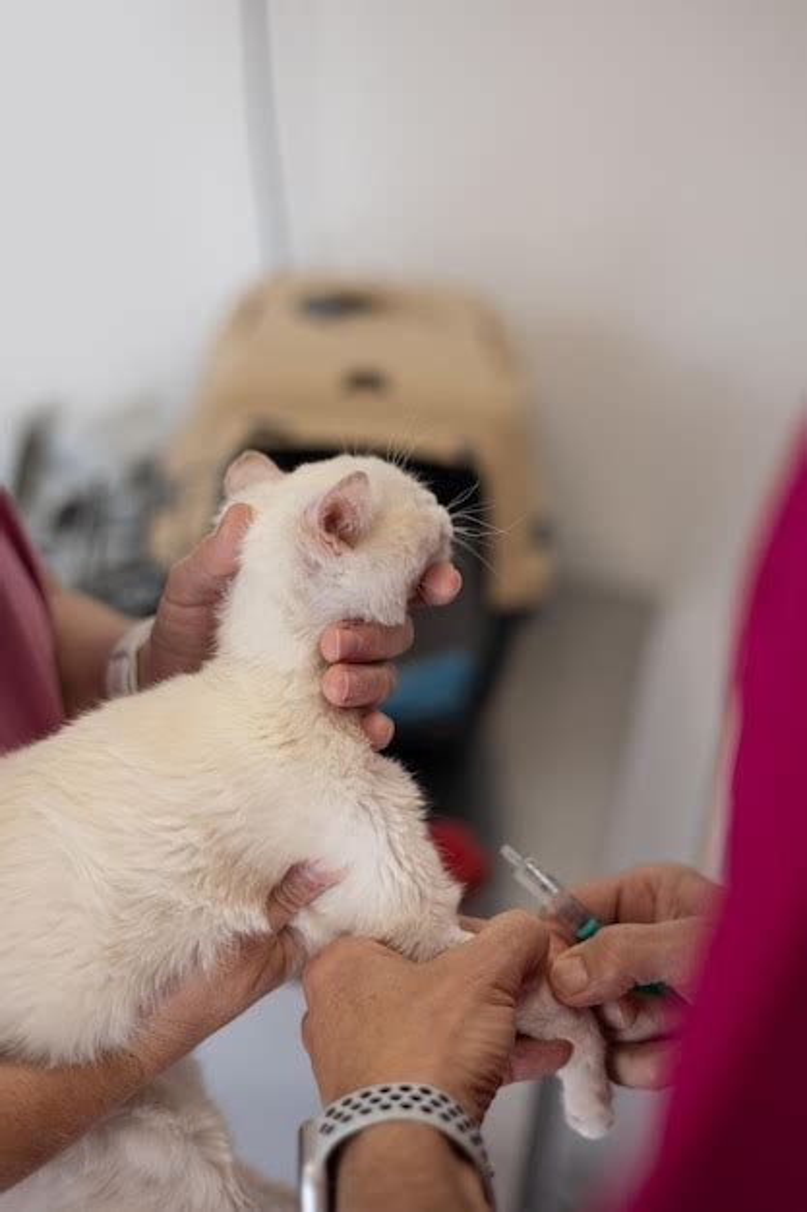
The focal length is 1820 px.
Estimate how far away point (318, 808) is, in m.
0.740
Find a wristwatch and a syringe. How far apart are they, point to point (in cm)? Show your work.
Wristwatch: at (374, 1114), depth ≈ 60.7 cm
Syringe: at (562, 905), depth ≈ 77.4 cm
Gap in the image plane ≈ 8.8 cm
Depth gap = 77.4 - 60.7 = 16.7 cm
Total distance = sqrt(gap in the image plane^2 + depth gap^2) = sqrt(8.8^2 + 16.7^2) = 18.9 cm
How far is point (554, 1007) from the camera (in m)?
0.728
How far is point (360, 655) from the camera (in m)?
0.761
